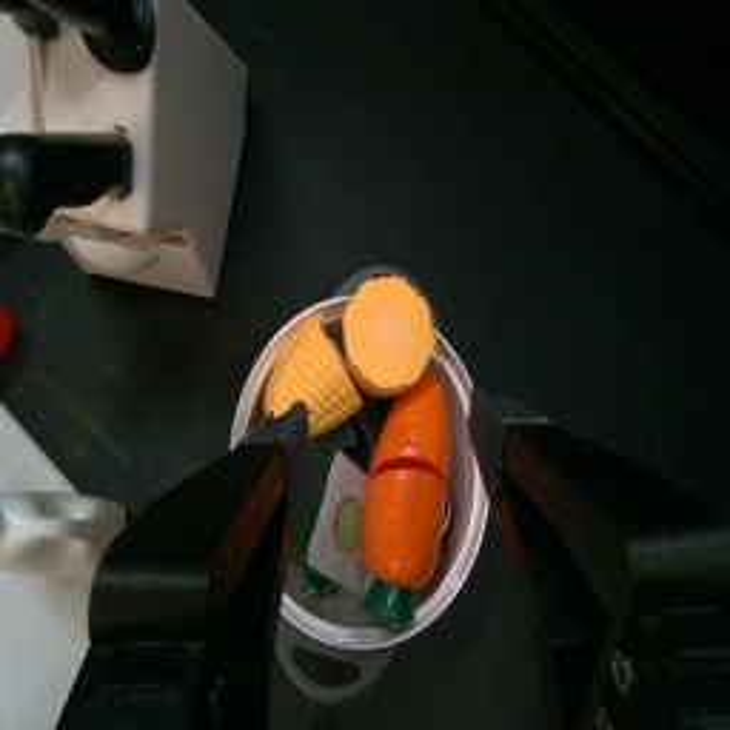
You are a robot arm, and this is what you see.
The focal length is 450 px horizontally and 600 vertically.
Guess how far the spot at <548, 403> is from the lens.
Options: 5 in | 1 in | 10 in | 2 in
10 in
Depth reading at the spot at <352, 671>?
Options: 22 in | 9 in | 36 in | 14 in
9 in
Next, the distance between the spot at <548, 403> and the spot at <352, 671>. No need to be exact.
6 in.
